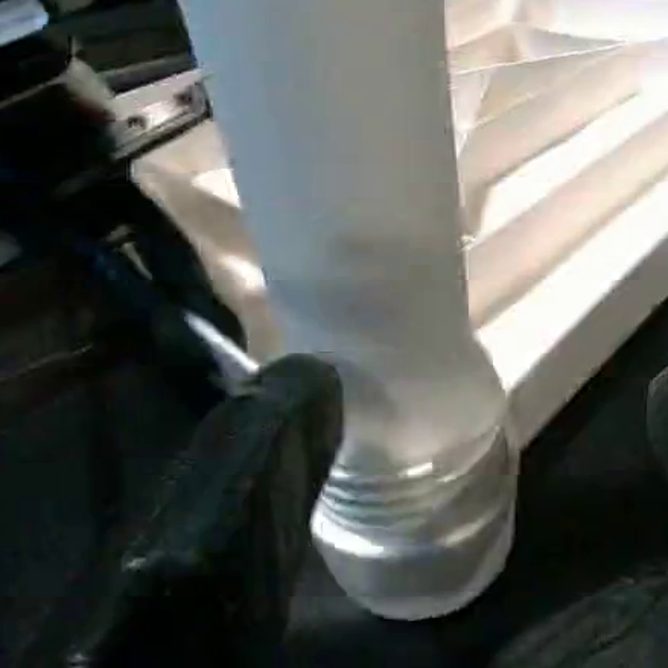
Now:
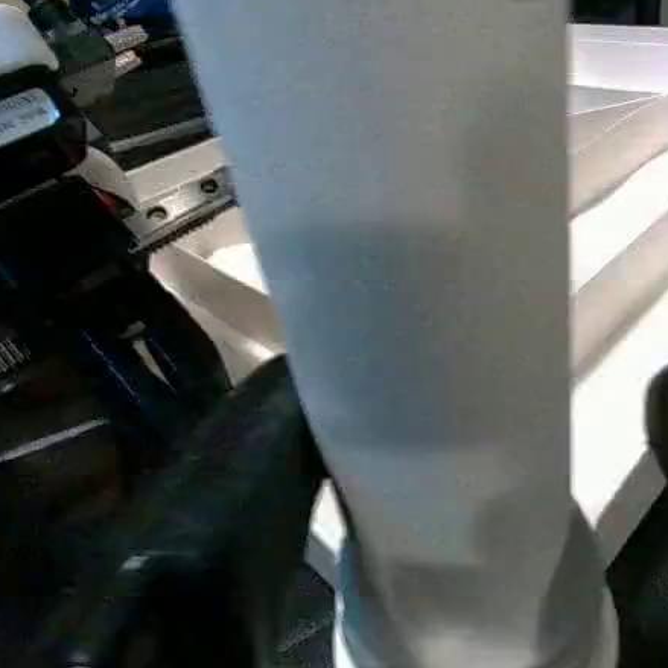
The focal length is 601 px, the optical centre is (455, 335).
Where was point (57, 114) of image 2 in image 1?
[45, 20]
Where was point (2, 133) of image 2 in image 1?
out of view
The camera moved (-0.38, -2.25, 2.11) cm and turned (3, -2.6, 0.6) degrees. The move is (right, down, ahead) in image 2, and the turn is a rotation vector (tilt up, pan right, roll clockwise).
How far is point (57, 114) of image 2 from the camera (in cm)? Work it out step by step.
Same point in image 1: (45, 20)
Lens distortion: small
Corrected for the turn = (45, 20) rotated by (-3, 2.6, -0.6) degrees = (90, 71)
Shift in y = 71 - 114 = -43 px
Pixels from centre = 71 - 335 = -264 px
Depth = (focal length · move down - pixels from centre · move ahead) / shift = (601 · (-2.25) - (-264) · 2.11) / (-43) = (-1352.25 - (-557.04)) / (-43) = -795.21 / (-43) = 18.5 cm
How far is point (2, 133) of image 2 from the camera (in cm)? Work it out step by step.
Same point in image 1: out of view, so can't triangulate
Depth ≈ 17.7 cm
